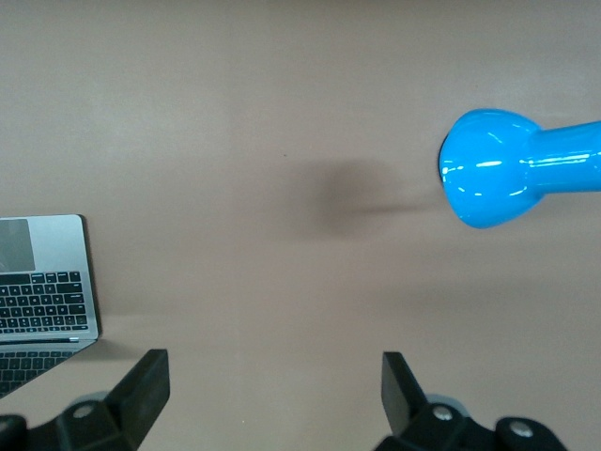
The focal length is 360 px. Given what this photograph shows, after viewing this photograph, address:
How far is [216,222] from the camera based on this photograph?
0.580m

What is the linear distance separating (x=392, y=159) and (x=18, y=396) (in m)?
0.753

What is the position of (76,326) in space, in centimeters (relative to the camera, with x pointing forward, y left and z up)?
(59.8, 37.6, -16.5)

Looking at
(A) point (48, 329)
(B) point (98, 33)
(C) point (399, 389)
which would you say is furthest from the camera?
(A) point (48, 329)

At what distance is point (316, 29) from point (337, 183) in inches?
9.04

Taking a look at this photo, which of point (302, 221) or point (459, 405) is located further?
point (459, 405)

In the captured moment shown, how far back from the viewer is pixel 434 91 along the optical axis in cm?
54.9

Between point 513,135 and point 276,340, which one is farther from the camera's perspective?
point 276,340

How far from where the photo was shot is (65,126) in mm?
554

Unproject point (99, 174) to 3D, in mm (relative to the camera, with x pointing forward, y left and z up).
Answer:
(566, 320, 83)

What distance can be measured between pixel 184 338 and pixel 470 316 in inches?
18.98

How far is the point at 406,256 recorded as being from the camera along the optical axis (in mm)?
591

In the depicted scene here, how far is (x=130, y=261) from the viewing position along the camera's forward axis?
58.9 cm

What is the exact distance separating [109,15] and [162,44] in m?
0.087

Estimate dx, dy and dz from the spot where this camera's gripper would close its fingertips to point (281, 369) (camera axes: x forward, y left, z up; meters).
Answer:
(0.457, 0.026, -0.185)

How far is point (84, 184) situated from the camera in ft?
1.865

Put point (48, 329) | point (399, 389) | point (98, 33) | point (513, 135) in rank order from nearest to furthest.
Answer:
point (399, 389), point (513, 135), point (98, 33), point (48, 329)

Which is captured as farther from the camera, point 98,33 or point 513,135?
point 98,33

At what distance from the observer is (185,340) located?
2.006 feet

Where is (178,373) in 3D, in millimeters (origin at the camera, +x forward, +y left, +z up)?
(621, 213, -252)

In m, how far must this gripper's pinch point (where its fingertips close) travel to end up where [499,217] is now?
0.270

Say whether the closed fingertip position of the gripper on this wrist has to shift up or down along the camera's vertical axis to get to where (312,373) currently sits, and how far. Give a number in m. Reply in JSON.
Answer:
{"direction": "down", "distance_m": 0.192}

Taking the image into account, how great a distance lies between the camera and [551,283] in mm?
599

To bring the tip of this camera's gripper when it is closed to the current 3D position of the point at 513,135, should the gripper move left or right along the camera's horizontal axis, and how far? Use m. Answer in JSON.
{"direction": "right", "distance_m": 0.196}

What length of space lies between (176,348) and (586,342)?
0.700 meters

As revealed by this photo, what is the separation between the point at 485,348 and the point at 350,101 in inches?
18.45

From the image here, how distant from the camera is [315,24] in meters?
0.533
